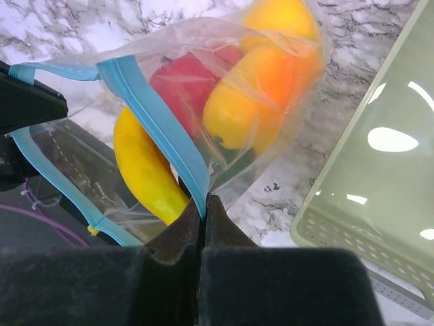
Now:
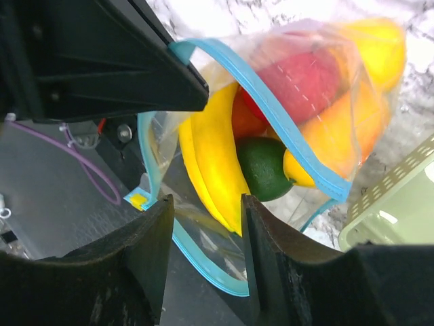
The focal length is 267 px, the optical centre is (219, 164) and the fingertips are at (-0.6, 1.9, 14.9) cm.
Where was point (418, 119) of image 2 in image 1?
[337, 105]
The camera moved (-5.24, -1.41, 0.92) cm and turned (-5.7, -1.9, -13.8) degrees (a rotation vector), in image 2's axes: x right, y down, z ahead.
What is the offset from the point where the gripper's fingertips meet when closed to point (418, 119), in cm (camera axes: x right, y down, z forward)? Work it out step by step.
Same point in image 1: (337, 105)
Lens distortion: small
Without the rotation = (337, 105) rotated by (5.7, 1.9, 13.8) degrees = (365, 108)
Parallax in x = 365 - 418 = -53 px
Pixels from centre = 365 - 219 = 146 px
Depth = (focal length × move right - pixels from centre × move ahead) / parallax = (267 × (-5.24) - 146 × 0.92) / (-53) = (-1399.08 - 134.32) / (-53) = -1533.4 / (-53) = 28.9 cm
Right of the camera ≈ 21.9 cm
Down from the camera ≈ -5.0 cm
From the fingertips = (right, down, depth) - fingertips = (21.9, -5.0, 28.9) - (-0.6, 1.9, 14.9) = (22.5, -6.9, 14.0) cm
Would closing now pinch that exact spot? no
